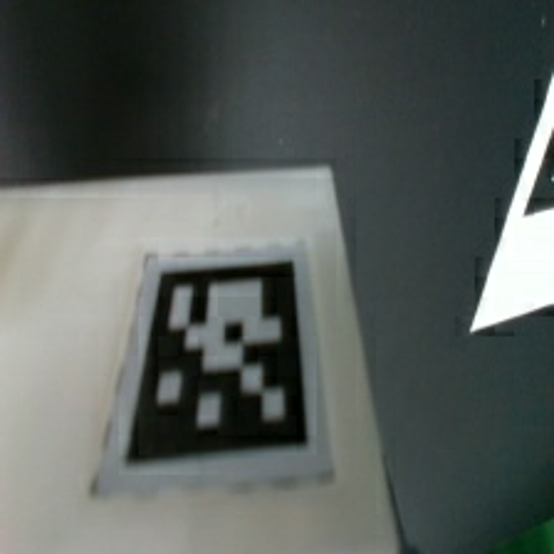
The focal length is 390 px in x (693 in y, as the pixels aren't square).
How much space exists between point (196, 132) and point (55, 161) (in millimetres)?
46

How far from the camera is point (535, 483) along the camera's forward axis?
0.395m

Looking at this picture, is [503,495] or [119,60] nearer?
[119,60]

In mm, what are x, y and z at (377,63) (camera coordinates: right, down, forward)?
(37, -45, 150)

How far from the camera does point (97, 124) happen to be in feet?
0.425

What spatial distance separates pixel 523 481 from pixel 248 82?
1.249 ft

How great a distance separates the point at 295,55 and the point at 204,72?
3.2 centimetres

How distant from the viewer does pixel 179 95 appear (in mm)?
133

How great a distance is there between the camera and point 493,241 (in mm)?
216

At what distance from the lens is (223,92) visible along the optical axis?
13.7 centimetres

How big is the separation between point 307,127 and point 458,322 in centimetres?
14.0

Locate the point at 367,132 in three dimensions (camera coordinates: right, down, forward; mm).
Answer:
(36, -33, 162)

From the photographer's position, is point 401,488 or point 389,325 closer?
point 389,325

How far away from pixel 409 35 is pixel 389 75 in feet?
0.035

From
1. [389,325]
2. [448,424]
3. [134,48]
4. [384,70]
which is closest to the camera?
[134,48]

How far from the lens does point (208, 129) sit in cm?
14.1

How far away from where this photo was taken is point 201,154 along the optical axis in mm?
144

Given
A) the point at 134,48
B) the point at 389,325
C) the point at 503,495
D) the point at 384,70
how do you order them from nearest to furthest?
the point at 134,48 → the point at 384,70 → the point at 389,325 → the point at 503,495

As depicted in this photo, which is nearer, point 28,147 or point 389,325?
point 28,147

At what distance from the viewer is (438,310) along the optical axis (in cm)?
22.8

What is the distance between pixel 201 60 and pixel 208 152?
20 mm

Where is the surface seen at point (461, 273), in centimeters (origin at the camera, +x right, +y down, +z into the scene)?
(10.1, 0.0, 22.0)

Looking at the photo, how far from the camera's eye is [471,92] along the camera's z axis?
6.68 inches
